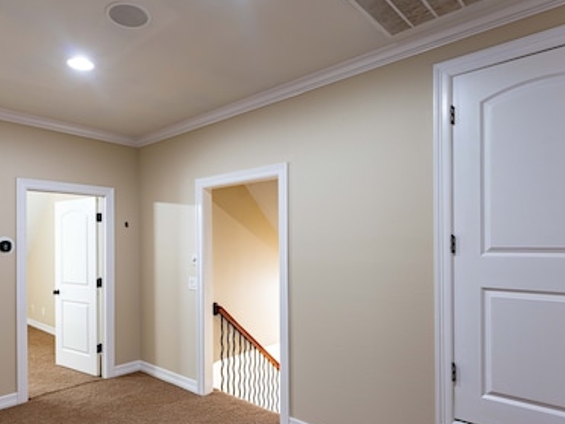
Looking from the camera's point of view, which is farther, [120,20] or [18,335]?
[18,335]

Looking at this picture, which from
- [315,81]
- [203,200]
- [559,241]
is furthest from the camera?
[203,200]

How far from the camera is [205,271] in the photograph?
3837 mm

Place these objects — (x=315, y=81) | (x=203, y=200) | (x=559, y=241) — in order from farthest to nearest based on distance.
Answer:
(x=203, y=200)
(x=315, y=81)
(x=559, y=241)

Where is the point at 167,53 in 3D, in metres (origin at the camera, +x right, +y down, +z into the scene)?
(-0.72, -0.97, 2.60)

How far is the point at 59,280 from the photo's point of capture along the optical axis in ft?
15.0

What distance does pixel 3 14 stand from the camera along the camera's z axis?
206cm

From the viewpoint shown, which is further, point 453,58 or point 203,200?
point 203,200

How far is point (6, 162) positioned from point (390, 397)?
3.57 meters

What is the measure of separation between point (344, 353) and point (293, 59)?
195cm

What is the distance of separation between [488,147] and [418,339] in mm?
1122

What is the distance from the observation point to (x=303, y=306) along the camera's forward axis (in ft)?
10.0

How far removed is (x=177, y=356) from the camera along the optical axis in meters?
4.01

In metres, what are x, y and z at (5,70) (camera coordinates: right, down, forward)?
(-1.86, -0.95, 2.68)

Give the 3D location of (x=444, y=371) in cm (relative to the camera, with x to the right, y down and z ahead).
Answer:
(89, 90, 241)

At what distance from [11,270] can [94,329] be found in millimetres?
1127

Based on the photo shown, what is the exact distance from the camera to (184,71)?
2.88 meters

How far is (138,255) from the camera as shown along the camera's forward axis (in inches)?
177

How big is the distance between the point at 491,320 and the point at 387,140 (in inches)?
46.7

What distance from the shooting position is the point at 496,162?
2.34 m

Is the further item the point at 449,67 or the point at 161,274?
the point at 161,274

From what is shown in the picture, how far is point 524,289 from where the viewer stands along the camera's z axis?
223 centimetres

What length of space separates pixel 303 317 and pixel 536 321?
1407 mm
